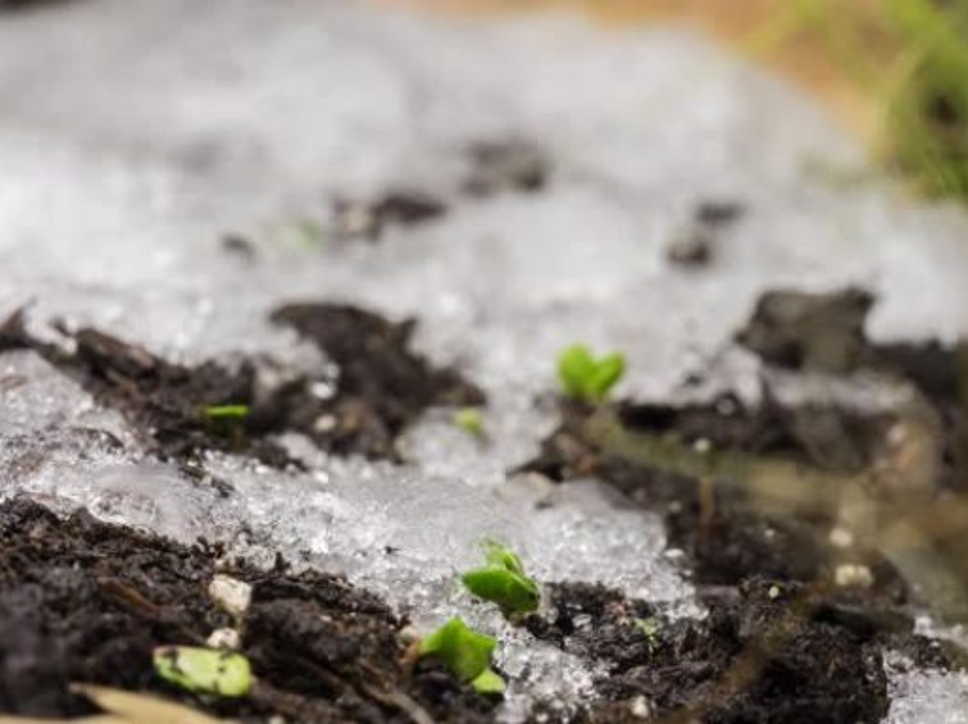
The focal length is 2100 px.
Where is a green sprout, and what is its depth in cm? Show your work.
Pixel: (204, 670)
Edge pixels: (153, 660), (253, 679)
Apparent size = √((253 - 153)² + (679 - 660)²) = 102 px
Actual size ≈ 1.2 cm
Distance from the camera = focal length · actual size / apparent size = 2100 · 1.2 / 102 = 24.7 cm
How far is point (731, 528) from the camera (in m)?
0.309
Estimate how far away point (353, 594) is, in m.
0.268
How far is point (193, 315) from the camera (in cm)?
33.6
